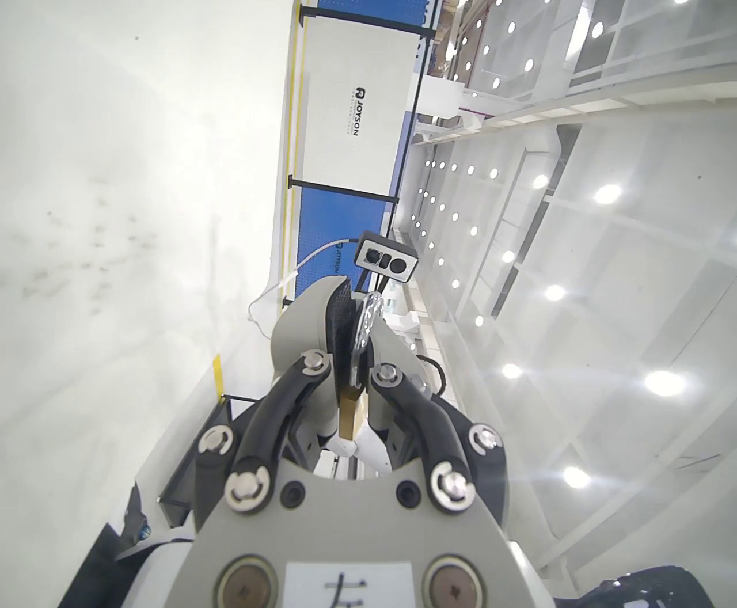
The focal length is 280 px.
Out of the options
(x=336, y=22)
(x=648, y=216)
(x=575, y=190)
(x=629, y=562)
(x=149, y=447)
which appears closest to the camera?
(x=149, y=447)

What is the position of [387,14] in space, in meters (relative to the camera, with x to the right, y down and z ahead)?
(0.225, -2.250, 2.000)

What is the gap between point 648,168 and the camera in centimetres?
474.4

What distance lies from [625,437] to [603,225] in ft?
14.17

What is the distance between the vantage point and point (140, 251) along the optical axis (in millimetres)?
211

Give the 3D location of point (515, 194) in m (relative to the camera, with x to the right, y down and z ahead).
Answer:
(4.946, -3.413, 8.503)

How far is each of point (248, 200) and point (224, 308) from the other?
0.543ft

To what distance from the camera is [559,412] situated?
623.6 cm

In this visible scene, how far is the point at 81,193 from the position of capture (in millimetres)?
150

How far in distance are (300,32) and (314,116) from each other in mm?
616

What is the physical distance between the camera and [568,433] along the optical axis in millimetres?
5940

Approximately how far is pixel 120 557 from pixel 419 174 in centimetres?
1203.0

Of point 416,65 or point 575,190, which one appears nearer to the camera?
point 416,65

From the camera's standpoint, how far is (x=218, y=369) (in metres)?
1.96

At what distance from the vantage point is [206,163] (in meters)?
0.28

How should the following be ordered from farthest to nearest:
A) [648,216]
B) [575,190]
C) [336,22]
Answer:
[575,190] → [648,216] → [336,22]

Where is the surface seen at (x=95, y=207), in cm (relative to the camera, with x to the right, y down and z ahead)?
(-16.6, -6.0, 16.3)

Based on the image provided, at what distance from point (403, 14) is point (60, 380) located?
9.790ft

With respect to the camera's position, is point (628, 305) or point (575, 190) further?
point (575, 190)

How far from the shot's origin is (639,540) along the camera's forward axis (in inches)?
151.83

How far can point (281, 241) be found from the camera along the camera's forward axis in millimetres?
2912

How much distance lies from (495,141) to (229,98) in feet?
37.66
